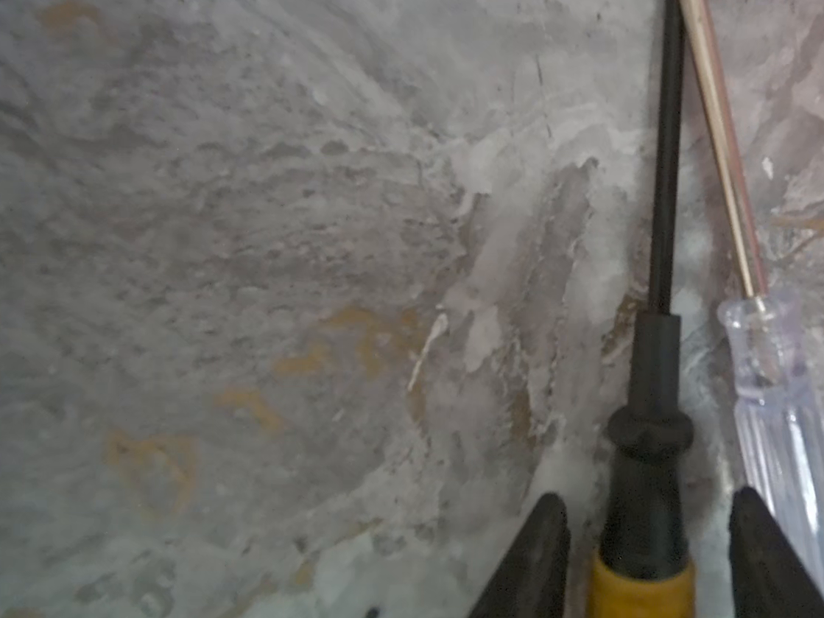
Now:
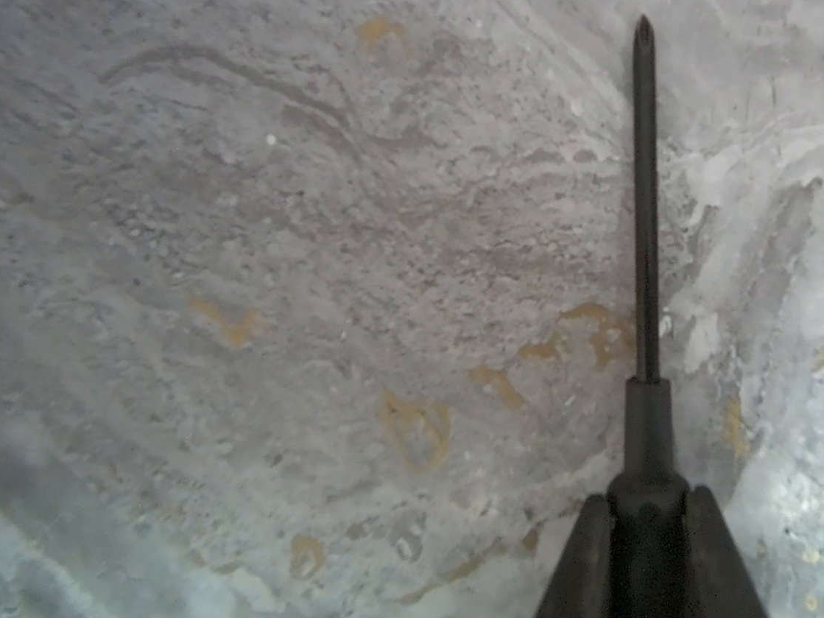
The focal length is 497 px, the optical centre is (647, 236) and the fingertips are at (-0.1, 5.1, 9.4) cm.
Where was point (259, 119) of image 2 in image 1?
out of view
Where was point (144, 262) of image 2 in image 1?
out of view
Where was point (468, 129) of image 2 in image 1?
[191, 124]
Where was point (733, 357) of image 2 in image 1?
[518, 350]
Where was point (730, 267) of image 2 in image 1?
[507, 257]
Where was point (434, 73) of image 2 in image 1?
[143, 62]
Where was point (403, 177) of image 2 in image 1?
[113, 183]
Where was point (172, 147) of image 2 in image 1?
out of view
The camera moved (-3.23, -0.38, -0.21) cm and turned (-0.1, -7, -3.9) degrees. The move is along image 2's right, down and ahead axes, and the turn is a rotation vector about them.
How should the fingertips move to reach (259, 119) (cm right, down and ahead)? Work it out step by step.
Same point in image 1: out of view, so can't triangulate
Estimated depth: about 9.8 cm
Right of the camera = (x - centre x) * depth / focal length = (259 - 647) * 9.8 / 497 = -7.7 cm
Down from the camera = (y - centre y) * depth / focal length = (119 - 236) * 9.8 / 497 = -2.3 cm
Offset = (right, down, depth) - fingertips = (-7.7, -2.3, 9.8) - (-0.1, 5.1, 9.4) = (-7.6, -7.4, 0.4) cm
Would the fingertips close on that exact spot? no
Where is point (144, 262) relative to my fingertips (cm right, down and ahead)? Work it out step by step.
Same point in image 1: out of view, so can't triangulate
Estimated depth: about 9.9 cm
Right of the camera = (x - centre x) * depth / focal length = (144 - 647) * 9.9 / 497 = -10.0 cm
Down from the camera = (y - centre y) * depth / focal length = (262 - 236) * 9.9 / 497 = 0.5 cm
Offset = (right, down, depth) - fingertips = (-10.0, 0.5, 9.9) - (-0.1, 5.1, 9.4) = (-9.9, -4.6, 0.5) cm
Would the fingertips close on that exact spot? no
